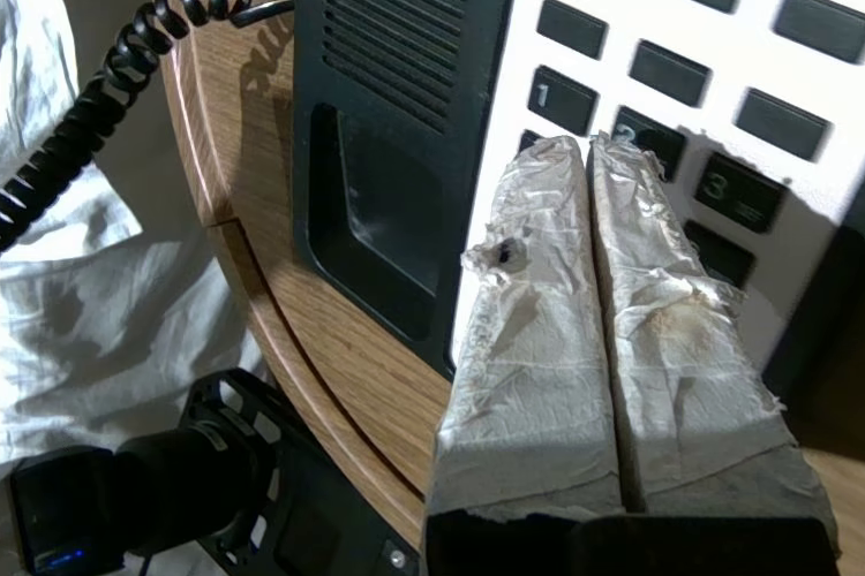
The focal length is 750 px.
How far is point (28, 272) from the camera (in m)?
0.609
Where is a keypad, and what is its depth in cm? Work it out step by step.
Pixel: (738, 192)
Endpoints: (702, 173), (775, 212)
Size in the image = √((775 - 702)² + (212 - 173)²) = 83 px
Real size ≈ 1.4 cm
Depth = focal length · real size / size in the image = 750 · 1.4 / 83 = 12.7 cm
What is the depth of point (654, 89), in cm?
13.1
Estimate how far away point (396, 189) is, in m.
0.197
